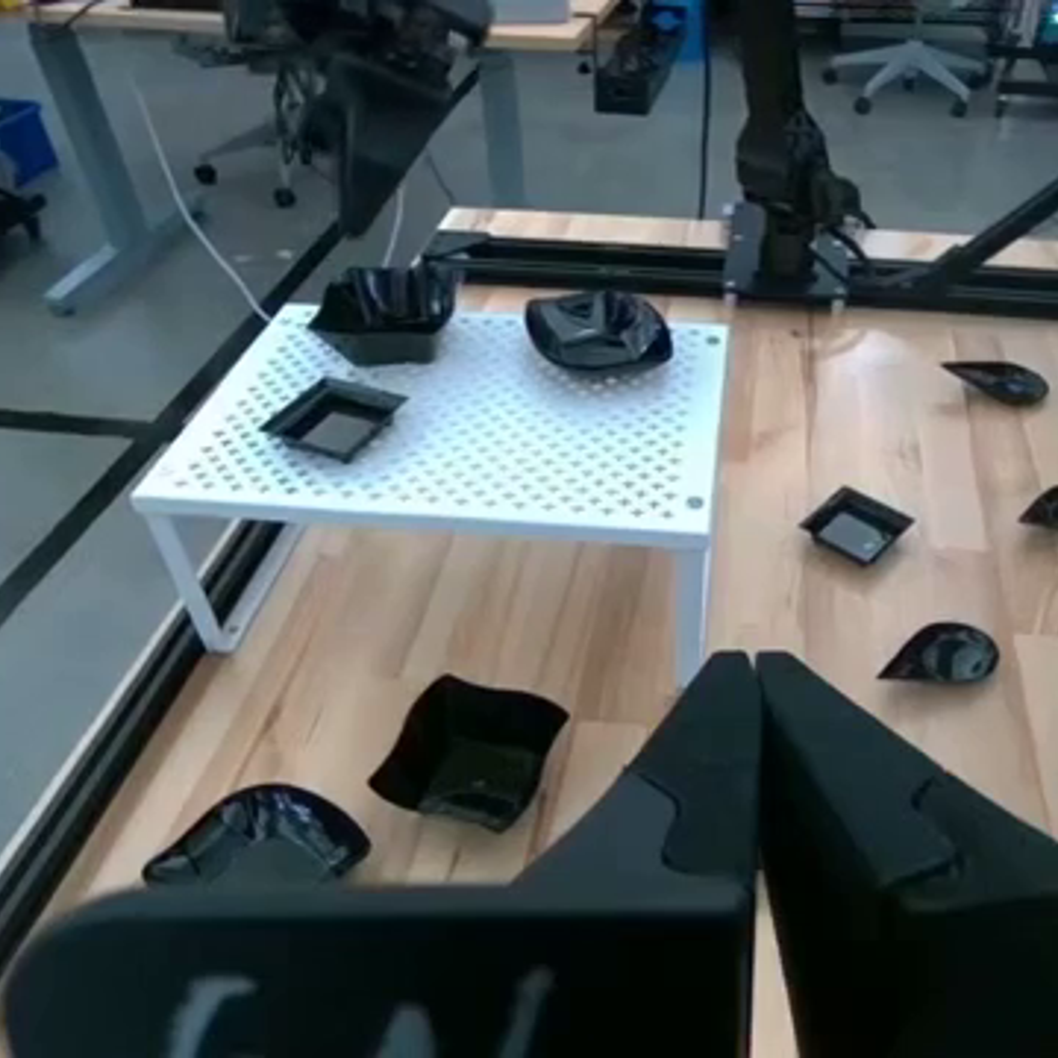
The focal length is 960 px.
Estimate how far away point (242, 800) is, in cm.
49.5
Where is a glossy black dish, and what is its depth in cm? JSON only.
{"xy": [465, 765], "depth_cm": 52.9}
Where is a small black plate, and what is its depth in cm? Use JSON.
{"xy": [856, 527], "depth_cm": 70.0}
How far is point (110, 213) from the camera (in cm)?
257.8
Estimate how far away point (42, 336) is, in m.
2.504
